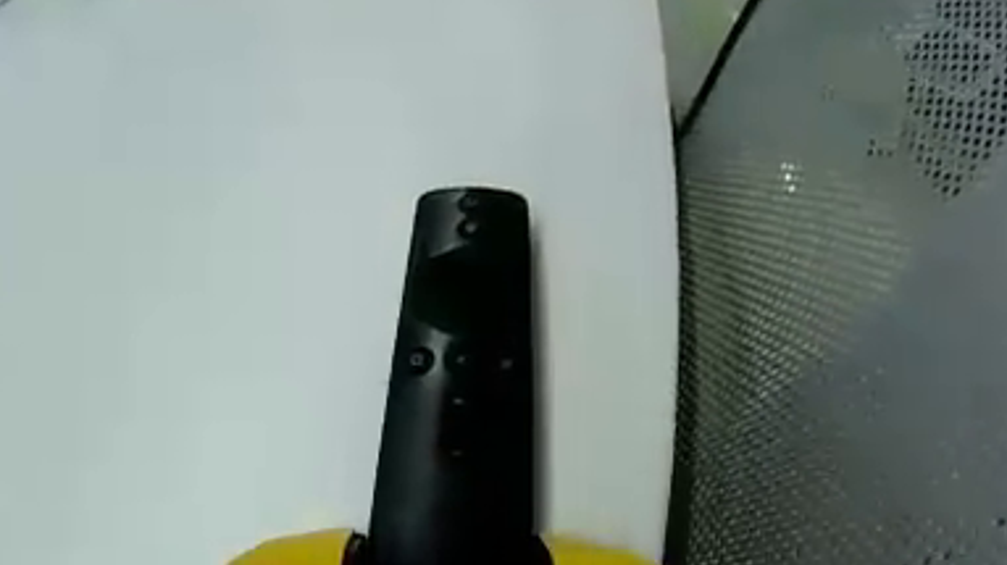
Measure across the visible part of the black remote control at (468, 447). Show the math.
True size ≈ 3.4 cm
Edge pixels: (382, 442), (534, 452)
Size in pixels = √((534 - 382)² + (452 - 442)²) = 152 px
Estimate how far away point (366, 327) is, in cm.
16.2
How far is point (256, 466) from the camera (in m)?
0.13
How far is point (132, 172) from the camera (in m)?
0.21
